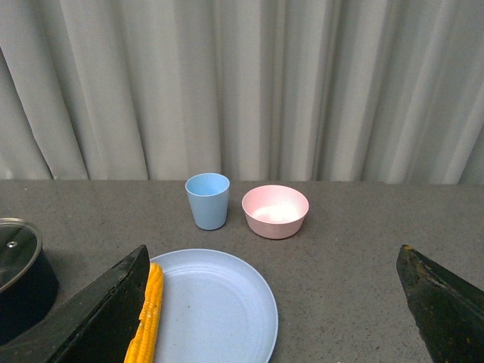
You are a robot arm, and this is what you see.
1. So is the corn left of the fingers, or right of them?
left
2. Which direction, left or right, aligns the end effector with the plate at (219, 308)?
left
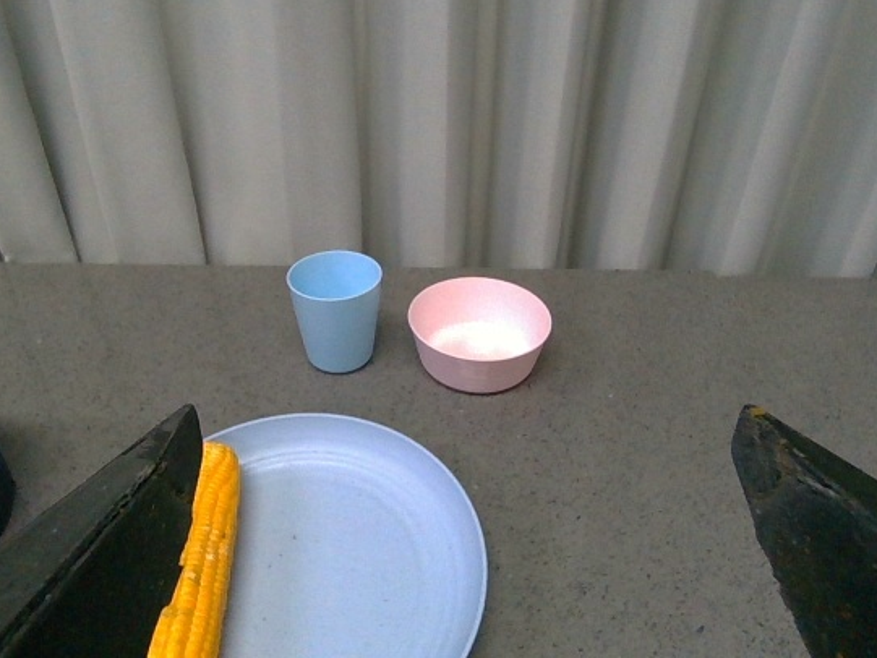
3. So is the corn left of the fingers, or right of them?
left
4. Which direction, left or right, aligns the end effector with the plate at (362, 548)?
left
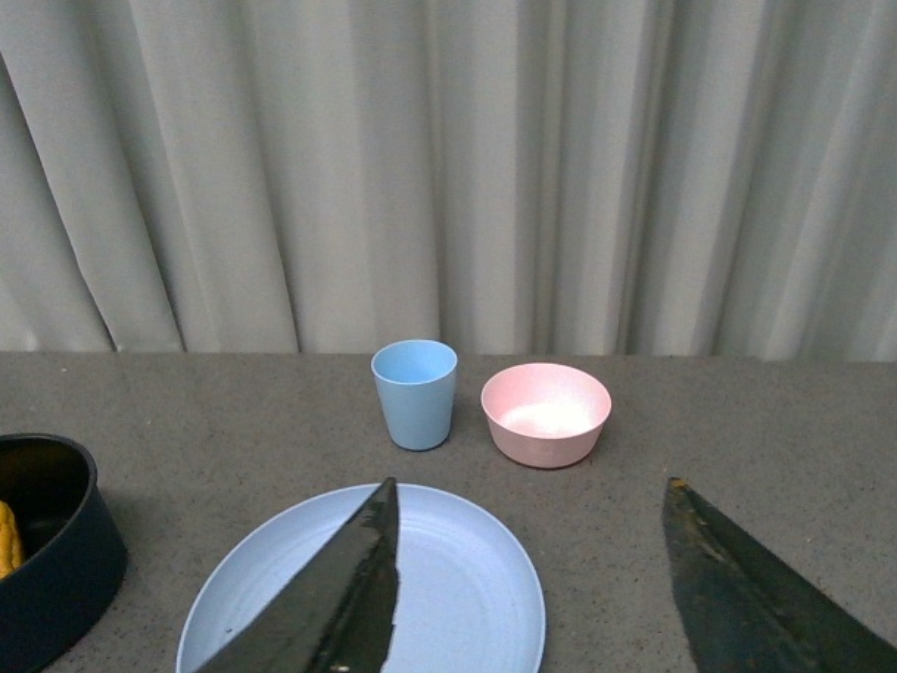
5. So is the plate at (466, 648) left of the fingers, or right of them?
left
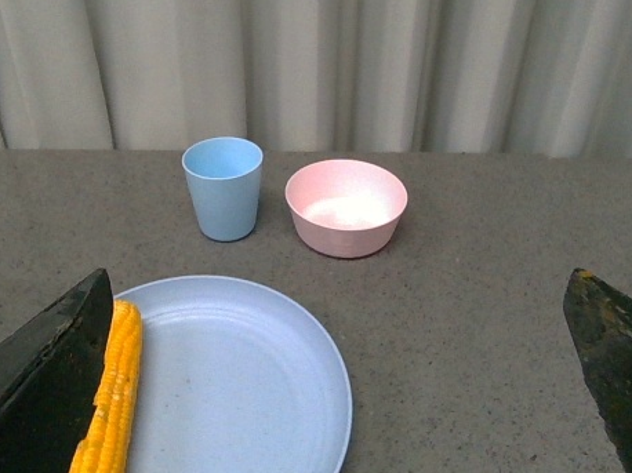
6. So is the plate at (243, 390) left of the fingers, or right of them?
left
